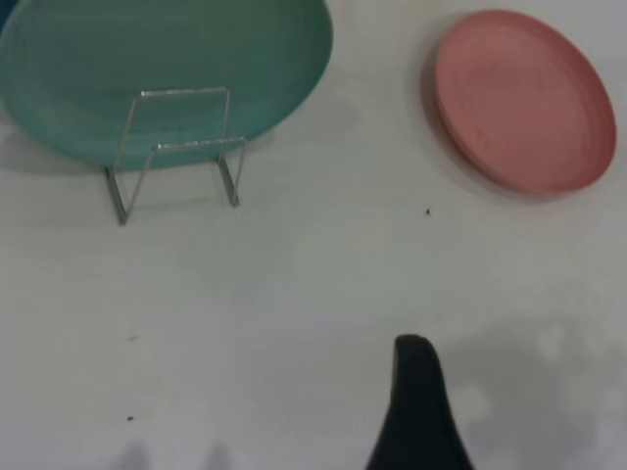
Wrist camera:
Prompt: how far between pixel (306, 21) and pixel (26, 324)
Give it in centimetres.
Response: about 26.3cm

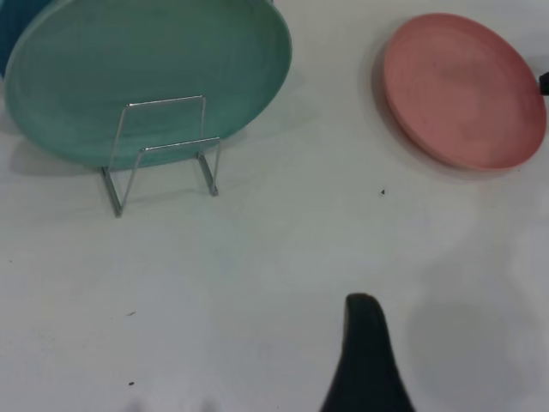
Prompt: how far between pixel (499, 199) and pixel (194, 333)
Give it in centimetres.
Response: about 35.1cm

